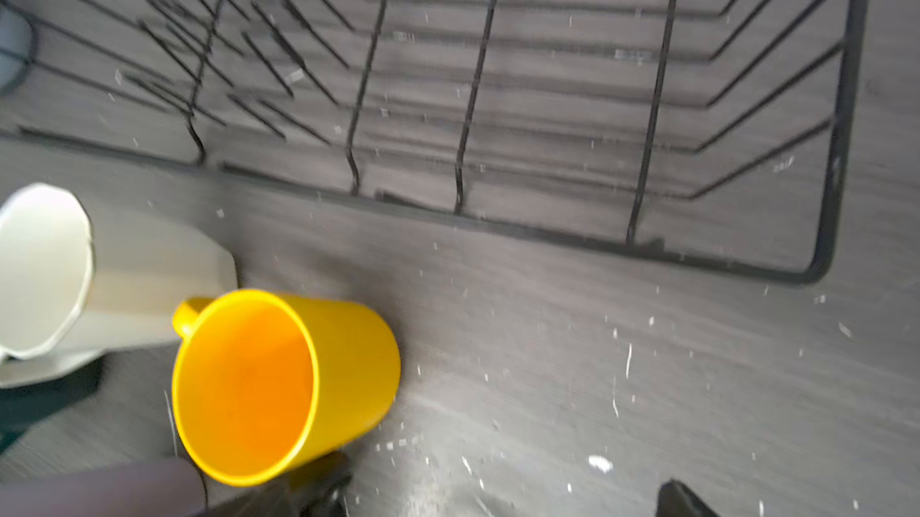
Is your hand currently to the left of the yellow mug at (281, 382)?
Options: No | Yes
No

If we drive the gripper forward 40 cm, do the fingertips go past the point where they'd be even with the cream mug at (40, 273)?
Options: Yes | No
Yes

Seen in the photo, is the cream mug at (40, 273) positioned left or right of the yellow mug at (281, 382)?
Options: right | left
left

Answer down or up: on screen, which way is the yellow mug at (281, 382) from the cream mug at (40, 273)?
Options: up | down
down

